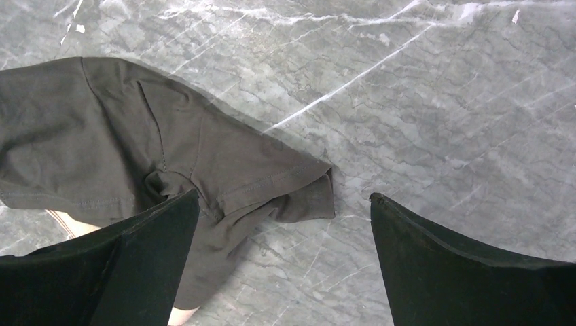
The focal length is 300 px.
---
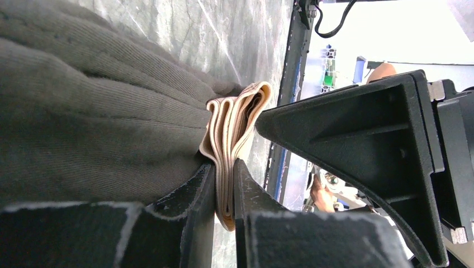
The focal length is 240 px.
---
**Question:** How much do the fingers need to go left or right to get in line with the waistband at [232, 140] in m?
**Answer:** Right 0.004 m

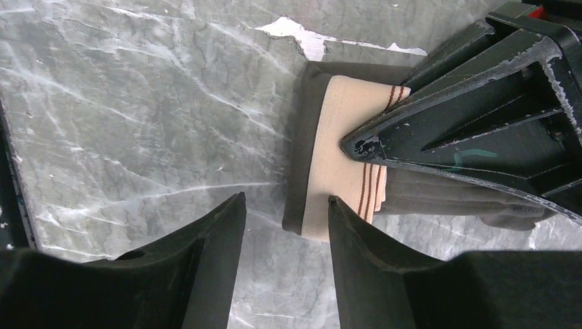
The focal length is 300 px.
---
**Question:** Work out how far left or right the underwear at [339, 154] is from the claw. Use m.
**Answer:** Right 0.027 m

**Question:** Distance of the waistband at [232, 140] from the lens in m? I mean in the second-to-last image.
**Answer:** 0.131 m

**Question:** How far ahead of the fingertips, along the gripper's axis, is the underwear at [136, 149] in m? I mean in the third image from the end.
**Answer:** 0.082 m

